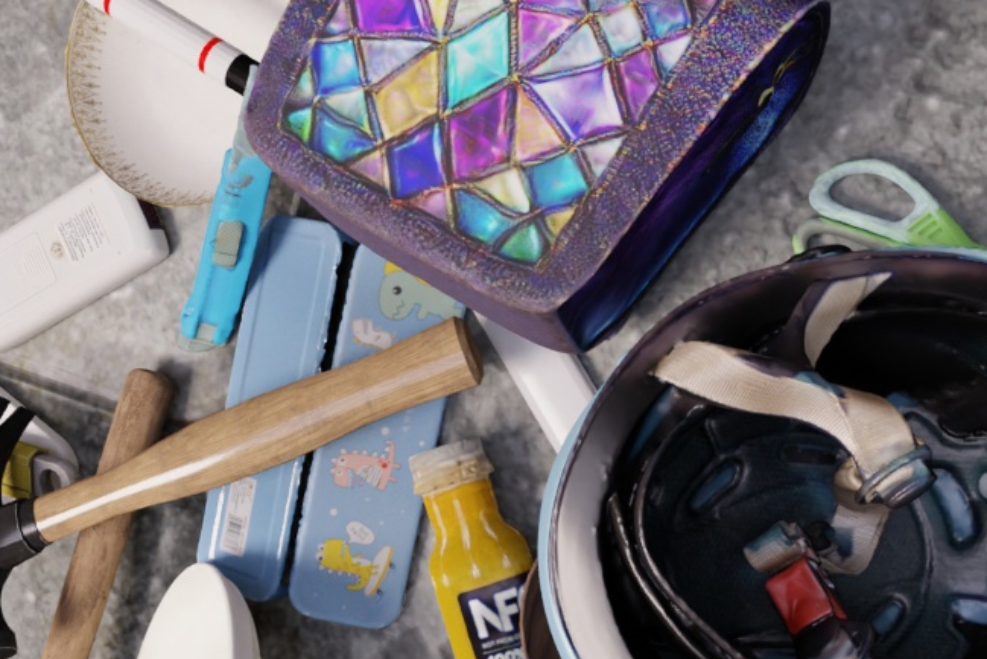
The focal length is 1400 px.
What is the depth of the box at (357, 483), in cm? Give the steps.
Endpoints: (329, 225), (248, 599)
True span ≈ 20.1 cm
Apparent span = √((329 - 248)² + (599 - 225)²) = 383 px
Distance from the camera = focal length × true span / apparent span = 1400 × 20.1 / 383 = 73.5 cm
